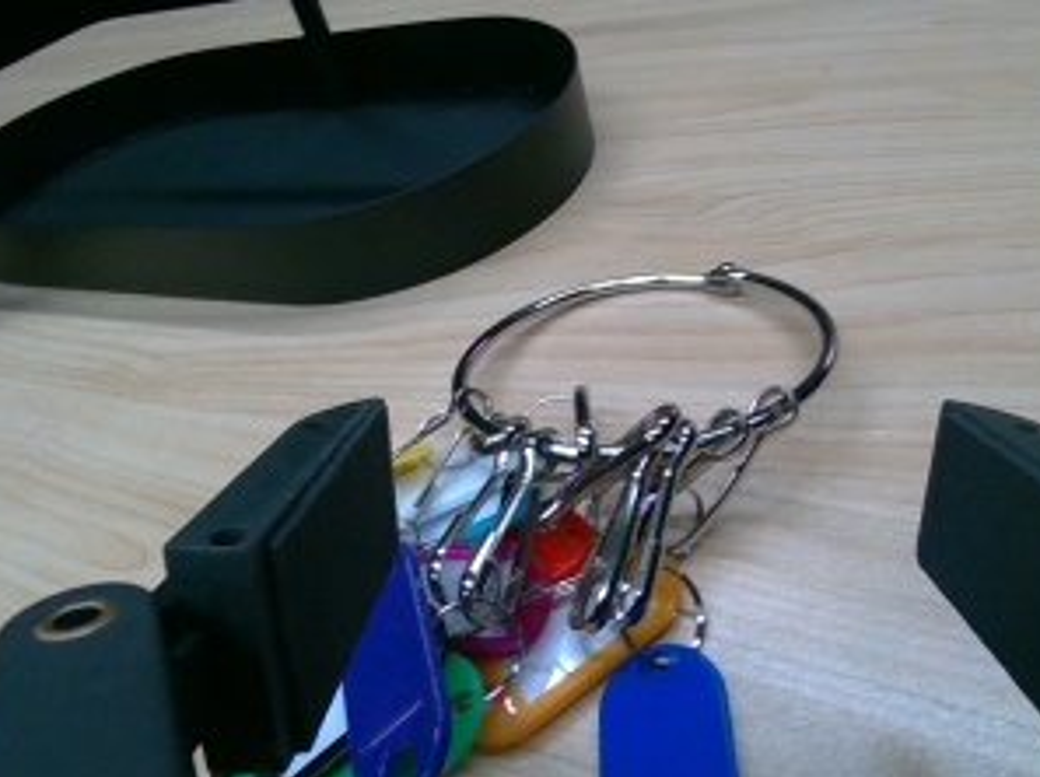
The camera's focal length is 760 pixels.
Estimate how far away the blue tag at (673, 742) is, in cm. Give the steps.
True size ≈ 2.0 cm
Opposite edges: (600, 742), (730, 742)
Apparent size = 730 − 600 = 130 px
Distance = focal length × true size ÷ apparent size = 760 × 2.0 ÷ 130 = 11.7 cm
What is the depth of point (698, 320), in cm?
19.8
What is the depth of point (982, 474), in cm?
8.7
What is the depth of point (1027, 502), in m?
0.08
